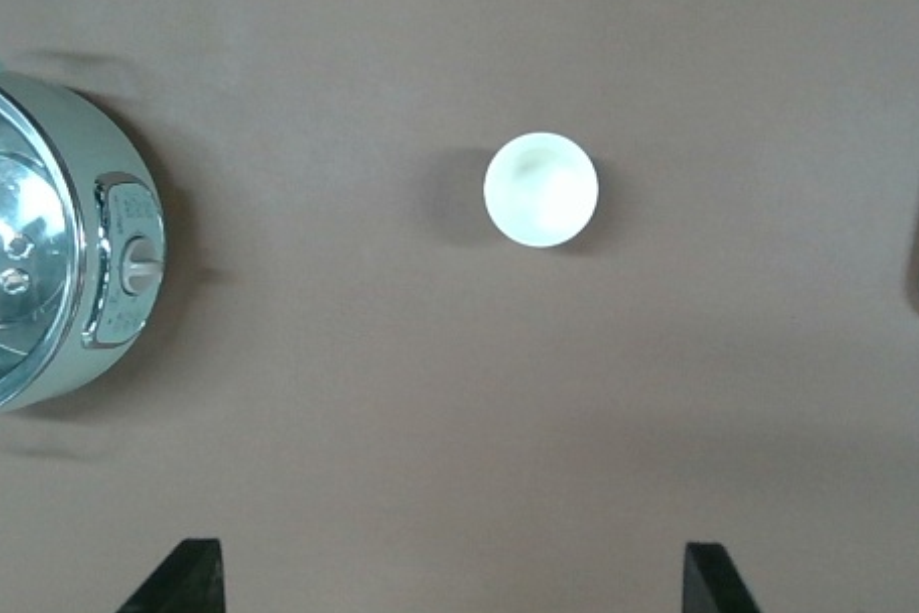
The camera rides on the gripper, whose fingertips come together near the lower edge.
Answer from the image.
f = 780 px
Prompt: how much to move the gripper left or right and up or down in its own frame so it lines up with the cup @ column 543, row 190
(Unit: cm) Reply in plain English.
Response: The alignment correction needed for the cup @ column 543, row 190 in the tool frame is 3.8cm right and 9.7cm up.

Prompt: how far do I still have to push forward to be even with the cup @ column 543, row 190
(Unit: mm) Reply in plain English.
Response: The axial distance from the jaws to the cup @ column 543, row 190 is 399mm.

